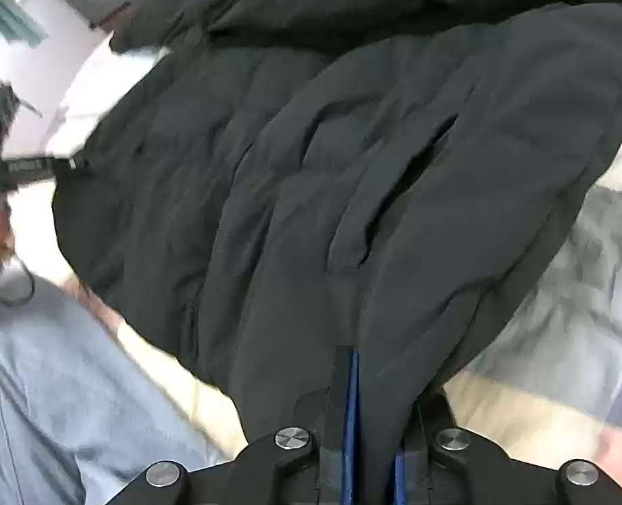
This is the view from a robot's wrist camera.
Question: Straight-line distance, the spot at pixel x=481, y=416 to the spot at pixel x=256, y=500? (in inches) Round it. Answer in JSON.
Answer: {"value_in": 8}

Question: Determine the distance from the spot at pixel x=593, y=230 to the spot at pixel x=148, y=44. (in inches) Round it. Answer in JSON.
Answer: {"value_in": 28}

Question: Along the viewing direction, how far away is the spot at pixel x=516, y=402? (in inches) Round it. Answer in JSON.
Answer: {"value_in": 9}

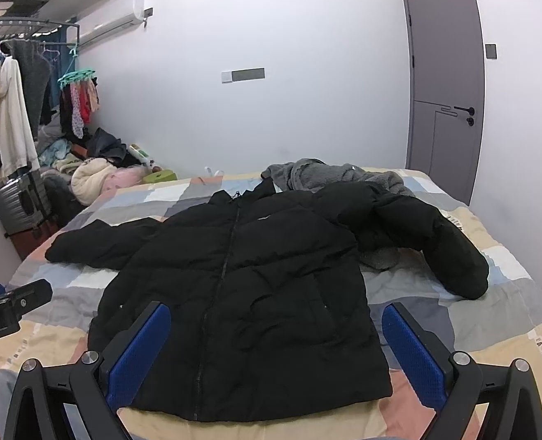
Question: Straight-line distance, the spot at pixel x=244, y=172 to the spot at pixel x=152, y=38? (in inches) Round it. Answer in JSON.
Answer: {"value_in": 58}

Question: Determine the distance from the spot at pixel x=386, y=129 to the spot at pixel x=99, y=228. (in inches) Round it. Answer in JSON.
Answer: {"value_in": 84}

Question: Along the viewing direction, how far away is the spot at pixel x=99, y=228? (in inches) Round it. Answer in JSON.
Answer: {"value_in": 25}

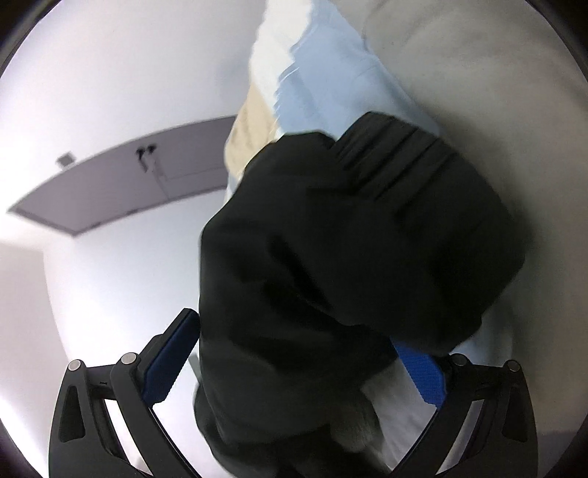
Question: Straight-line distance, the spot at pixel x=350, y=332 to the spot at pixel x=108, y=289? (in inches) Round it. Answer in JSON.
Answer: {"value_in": 81}

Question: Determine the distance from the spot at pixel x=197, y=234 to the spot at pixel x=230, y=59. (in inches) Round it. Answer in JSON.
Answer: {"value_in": 54}

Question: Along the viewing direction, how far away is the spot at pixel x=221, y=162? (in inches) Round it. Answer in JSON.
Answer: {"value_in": 53}

